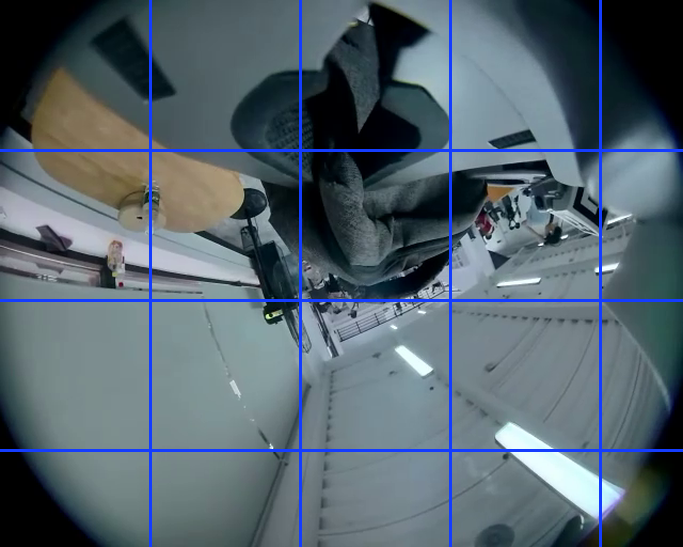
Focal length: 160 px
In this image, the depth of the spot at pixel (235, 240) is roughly 2.3 m.
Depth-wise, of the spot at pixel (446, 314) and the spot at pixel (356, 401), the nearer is the spot at pixel (356, 401).
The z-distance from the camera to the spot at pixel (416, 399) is 2.2 m.
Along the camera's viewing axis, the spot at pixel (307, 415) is 2.4 m out.
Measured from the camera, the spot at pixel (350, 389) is 3.4 m away.
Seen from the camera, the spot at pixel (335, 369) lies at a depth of 4.7 m.
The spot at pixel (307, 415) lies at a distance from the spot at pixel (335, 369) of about 2.3 m.
